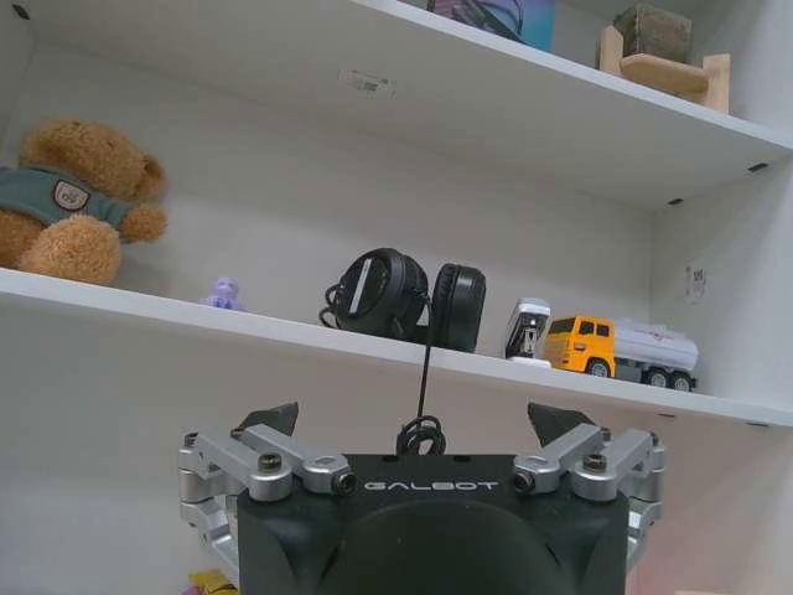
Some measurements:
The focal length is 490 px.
<question>Work out how far the toy truck at x=626, y=350 is from the camera's viewpoint. Use a full sentence.</question>
<answer>The toy truck at x=626, y=350 is at a depth of 61.9 cm.</answer>
<question>How long does the headset at x=381, y=296 measure from end to end? Use a full sentence.</question>
<answer>In the real world, the longest dimension of the headset at x=381, y=296 is about 14.8 cm.</answer>
<question>Between the brown plush bear at x=76, y=192 and the headset at x=381, y=296, how far is it? Use a full sentence.</question>
<answer>The real-world distance between the headset at x=381, y=296 and the brown plush bear at x=76, y=192 is approximately 34.4 cm.</answer>
